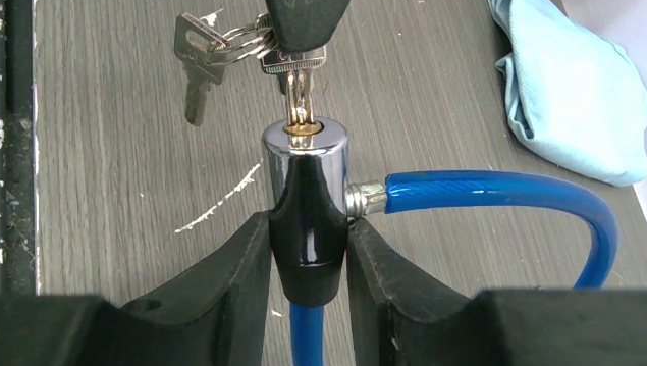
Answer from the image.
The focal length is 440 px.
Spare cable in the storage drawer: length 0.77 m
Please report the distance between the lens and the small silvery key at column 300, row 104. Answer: 11.9 cm
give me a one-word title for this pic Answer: Unlocking
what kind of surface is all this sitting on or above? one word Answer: Wood-grain
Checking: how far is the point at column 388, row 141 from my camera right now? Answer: 34.8 cm
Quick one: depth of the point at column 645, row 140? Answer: 61.9 cm
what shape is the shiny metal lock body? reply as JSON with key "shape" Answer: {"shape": "cylinder"}
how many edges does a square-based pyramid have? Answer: 8 edges
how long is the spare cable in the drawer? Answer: 0.77 m
